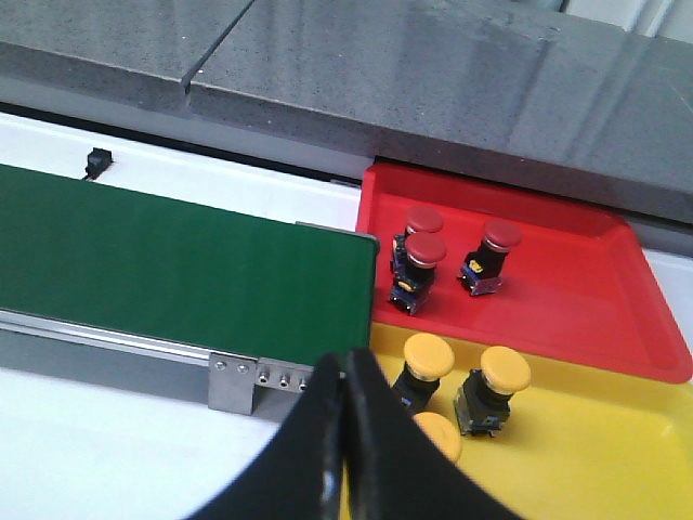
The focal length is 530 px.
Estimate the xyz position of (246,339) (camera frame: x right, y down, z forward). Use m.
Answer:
(-0.069, 0.065, 0.379)

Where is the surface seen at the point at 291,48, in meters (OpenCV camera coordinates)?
(-0.068, -0.263, 0.708)

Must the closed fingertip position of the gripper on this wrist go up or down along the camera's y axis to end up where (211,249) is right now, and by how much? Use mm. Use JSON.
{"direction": "up", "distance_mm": 30}

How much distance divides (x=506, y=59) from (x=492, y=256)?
1.436 ft

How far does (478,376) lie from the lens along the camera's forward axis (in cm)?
41.5

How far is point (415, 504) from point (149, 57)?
64.4 centimetres

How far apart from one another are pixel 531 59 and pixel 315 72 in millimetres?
381

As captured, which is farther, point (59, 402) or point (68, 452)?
point (59, 402)

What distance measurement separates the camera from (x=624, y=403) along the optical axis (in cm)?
47.7

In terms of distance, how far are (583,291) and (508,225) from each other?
0.452 feet

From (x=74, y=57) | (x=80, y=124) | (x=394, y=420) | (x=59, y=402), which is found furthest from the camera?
(x=80, y=124)

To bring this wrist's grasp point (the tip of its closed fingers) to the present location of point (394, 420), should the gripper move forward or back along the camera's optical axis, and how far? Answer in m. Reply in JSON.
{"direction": "back", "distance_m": 0.033}

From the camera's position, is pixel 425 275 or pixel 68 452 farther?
pixel 425 275

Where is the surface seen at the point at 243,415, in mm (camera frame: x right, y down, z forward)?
(-77, 129, 413)

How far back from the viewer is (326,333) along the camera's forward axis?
39.7 centimetres

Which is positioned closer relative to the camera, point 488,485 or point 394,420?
point 394,420

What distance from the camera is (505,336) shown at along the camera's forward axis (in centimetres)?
51.7

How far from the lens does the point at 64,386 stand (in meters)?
0.41

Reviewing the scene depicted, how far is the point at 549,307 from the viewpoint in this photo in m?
0.56

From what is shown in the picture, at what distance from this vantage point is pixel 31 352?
42.2 centimetres

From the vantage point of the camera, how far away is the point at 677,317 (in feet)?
1.92

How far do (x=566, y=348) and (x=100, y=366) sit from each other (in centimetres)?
41.9

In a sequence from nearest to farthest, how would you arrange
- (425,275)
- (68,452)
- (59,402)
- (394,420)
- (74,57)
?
(394,420) → (68,452) → (59,402) → (425,275) → (74,57)

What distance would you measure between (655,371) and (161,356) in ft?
1.36

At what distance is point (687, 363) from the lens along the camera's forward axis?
1.596ft

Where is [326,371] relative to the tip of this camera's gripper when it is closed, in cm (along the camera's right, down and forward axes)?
(-0.6, -0.9, -1.5)

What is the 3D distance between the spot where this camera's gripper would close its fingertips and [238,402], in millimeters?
308
